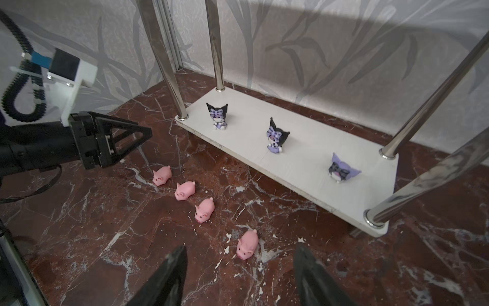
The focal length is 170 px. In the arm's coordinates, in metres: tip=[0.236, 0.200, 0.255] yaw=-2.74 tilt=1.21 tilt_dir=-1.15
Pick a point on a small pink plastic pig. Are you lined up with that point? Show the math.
Small pink plastic pig: at (248, 240)
Going straight down, the gripper lands at: (244, 299)
Error right in the image ≈ 0.010 m
Error up in the image ≈ 0.075 m
Image right, in the arm's axes = (cos(yaw), sin(yaw)) = (cos(-2.74), sin(-2.74)) = (-0.920, -0.391)
Image up, in the arm's axes = (-sin(yaw), cos(yaw)) = (0.391, -0.920)
Move = error right · image right + error up · image up = 0.010 · (-0.920, -0.391) + 0.075 · (0.391, -0.920) = (0.020, -0.073) m
New position = tip + move = (0.236, 0.200) + (0.020, -0.073) = (0.256, 0.127) m
Length of the move = √(0.020² + (-0.073)²) = 0.076 m
Lined up (within 0.02 m)? 0.076 ≥ 0.02, so no
